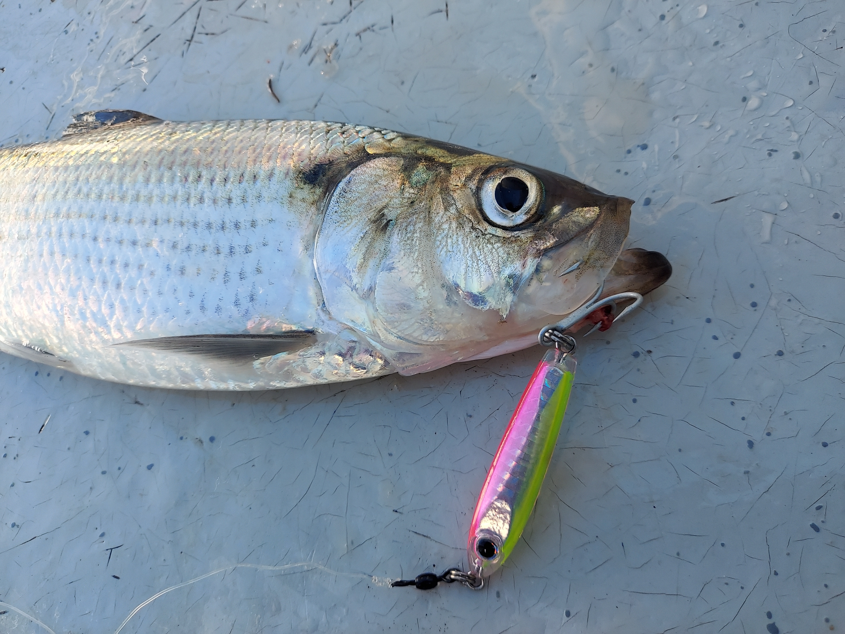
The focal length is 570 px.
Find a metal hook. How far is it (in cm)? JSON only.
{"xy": [586, 311], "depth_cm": 13.6}
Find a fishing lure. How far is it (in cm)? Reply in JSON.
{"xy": [524, 453], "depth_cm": 13.3}
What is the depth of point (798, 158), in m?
0.155
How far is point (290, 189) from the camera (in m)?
0.145
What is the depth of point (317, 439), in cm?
15.7
